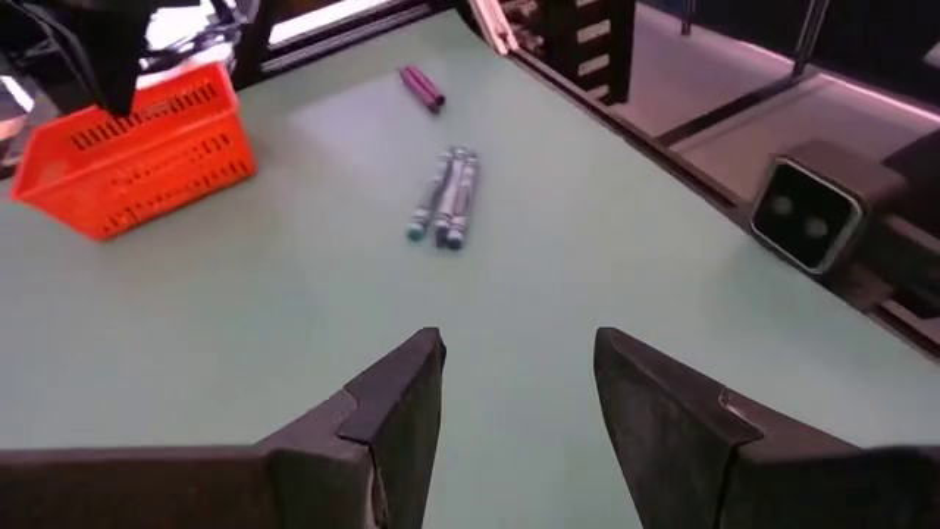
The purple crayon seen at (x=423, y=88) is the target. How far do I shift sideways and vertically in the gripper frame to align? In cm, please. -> The gripper should go 5.5 centimetres left and 6.3 centimetres up.
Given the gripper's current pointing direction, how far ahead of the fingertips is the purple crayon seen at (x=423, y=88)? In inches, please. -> Around 13.7 inches forward.
